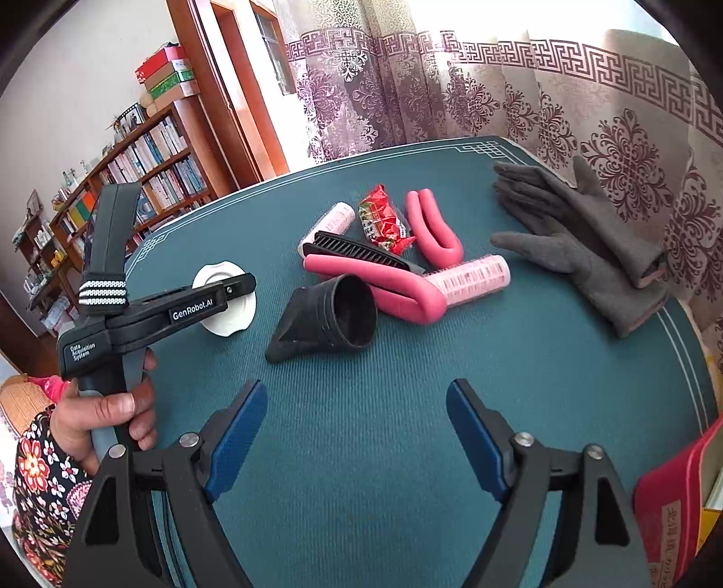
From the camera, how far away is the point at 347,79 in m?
0.358

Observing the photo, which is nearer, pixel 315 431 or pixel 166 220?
pixel 315 431

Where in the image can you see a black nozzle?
(334, 316)

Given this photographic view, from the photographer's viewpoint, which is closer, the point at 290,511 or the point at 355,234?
the point at 290,511

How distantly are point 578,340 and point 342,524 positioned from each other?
0.651 feet

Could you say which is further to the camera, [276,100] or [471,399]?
[276,100]

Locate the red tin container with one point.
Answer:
[678,511]

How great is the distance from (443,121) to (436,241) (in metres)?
0.376

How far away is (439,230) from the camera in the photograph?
0.238 meters

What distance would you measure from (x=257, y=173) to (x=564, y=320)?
1.533 meters

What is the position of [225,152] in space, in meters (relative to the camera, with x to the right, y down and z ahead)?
(-0.695, -0.829, 1.178)

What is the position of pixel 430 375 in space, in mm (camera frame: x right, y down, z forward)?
(48, 43, 173)

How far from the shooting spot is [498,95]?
1.248ft

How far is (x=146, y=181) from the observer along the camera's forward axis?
1.082 metres

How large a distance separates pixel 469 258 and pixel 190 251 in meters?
0.383

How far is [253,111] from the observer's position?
5.421 feet

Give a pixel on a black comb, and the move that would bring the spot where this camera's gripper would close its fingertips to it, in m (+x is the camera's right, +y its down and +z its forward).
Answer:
[361, 251], offset (0.003, -0.082, 0.090)

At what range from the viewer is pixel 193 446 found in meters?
0.068

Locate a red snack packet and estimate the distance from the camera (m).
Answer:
(382, 220), 0.250 m

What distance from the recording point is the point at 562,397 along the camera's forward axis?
0.441 ft

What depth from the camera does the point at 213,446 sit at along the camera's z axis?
71 millimetres
